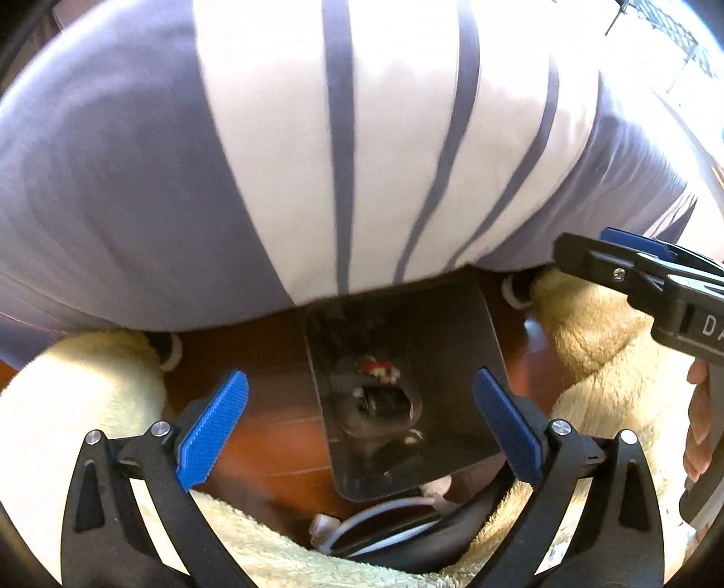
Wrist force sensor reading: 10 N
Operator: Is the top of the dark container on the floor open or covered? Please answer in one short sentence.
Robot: The top of the container is open.
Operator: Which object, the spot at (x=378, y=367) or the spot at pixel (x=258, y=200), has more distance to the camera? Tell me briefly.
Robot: The spot at (x=378, y=367) is further.
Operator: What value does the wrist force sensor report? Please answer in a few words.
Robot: 10 N
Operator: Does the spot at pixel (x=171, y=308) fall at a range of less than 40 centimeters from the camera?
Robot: Yes.
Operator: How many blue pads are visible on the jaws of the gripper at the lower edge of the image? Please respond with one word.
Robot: Two
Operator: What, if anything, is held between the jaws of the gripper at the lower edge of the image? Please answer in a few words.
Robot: Nothing is held.
